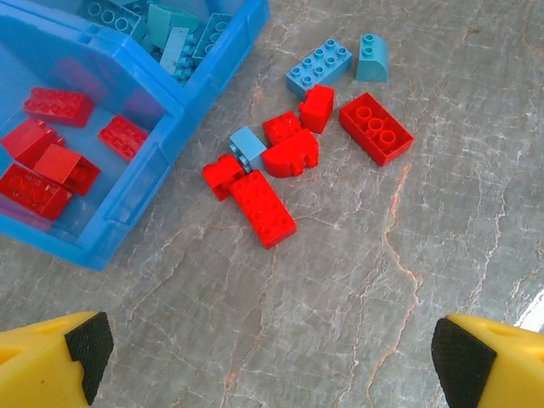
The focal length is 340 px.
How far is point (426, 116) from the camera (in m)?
0.319
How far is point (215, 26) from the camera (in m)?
0.364
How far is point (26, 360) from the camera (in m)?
0.063
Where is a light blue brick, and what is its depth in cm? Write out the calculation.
Location: (329, 61)
Edges: (292, 92), (346, 48)
Size in the image = sqrt((346 - 292)^2 + (92 - 48)^2) = 70 px
True size ≈ 6.9 cm
Distance from the camera = focal length * true size / size in the image = 340 * 6.9 / 70 = 33.5 cm
